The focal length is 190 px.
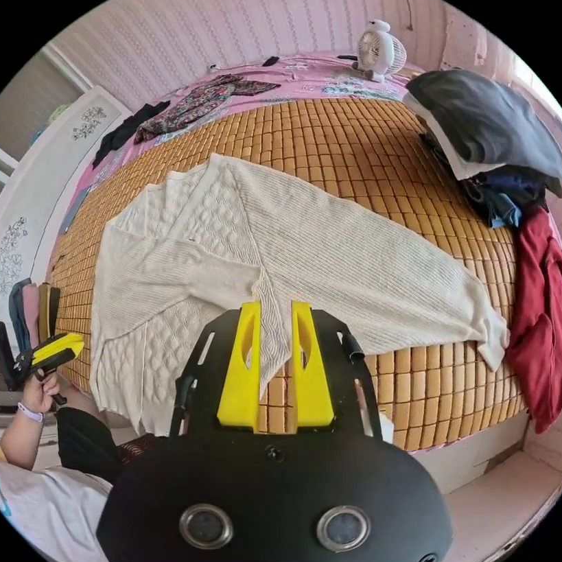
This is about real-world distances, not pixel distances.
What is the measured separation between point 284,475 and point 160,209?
0.54 meters

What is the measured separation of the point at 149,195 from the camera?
44.6 centimetres

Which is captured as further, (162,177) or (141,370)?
(162,177)

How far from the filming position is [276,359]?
25.3 cm

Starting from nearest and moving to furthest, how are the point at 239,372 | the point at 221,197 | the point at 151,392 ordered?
the point at 239,372 < the point at 151,392 < the point at 221,197

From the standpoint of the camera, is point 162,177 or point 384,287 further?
point 162,177

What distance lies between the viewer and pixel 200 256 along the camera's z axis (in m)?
0.34

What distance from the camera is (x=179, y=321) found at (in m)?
0.31

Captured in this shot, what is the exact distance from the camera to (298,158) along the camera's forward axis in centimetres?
36.7

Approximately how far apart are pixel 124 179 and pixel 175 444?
891mm

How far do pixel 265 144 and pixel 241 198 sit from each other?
0.18 m

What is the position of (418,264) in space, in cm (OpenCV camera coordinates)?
(21.0, -3.0, 25.3)

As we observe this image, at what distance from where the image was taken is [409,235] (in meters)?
0.27

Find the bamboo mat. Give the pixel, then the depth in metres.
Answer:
(357, 138), 0.364 metres

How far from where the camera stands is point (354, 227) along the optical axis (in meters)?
0.29

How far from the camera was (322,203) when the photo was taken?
318 mm

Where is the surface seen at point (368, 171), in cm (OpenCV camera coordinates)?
(17.0, -21.6, 32.7)

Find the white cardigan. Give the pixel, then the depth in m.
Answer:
(276, 255), 0.301 m

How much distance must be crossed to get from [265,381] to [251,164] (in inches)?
16.55
